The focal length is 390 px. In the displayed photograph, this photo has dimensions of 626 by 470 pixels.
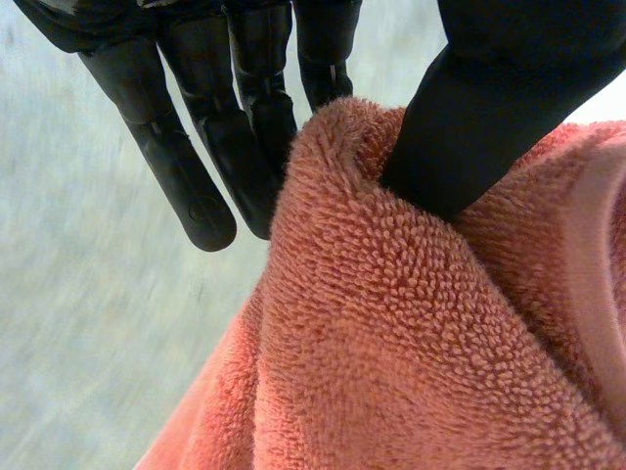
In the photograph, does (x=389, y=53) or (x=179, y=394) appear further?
(x=389, y=53)

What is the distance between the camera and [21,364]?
0.470 metres

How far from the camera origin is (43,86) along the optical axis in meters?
0.474

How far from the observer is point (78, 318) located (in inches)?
19.38

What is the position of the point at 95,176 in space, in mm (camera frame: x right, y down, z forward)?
(-285, -80, 497)

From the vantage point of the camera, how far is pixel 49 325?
48.0 centimetres

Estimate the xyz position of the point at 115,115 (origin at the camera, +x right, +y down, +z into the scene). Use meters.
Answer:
(-0.263, -0.163, 0.505)

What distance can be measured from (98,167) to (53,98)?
3.85 inches

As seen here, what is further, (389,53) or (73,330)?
(389,53)

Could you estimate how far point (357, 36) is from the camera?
2.088ft

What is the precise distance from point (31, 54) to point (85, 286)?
29.5 cm

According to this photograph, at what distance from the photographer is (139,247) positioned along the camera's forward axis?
20.38 inches

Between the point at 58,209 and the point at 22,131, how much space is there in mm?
101

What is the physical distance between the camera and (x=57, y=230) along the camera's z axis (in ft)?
1.580

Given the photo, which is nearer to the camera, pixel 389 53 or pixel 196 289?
pixel 196 289

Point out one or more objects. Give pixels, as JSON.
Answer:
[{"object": "orange towel", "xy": [412, 334]}]

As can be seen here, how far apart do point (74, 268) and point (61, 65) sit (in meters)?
0.259

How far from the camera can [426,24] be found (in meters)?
0.689
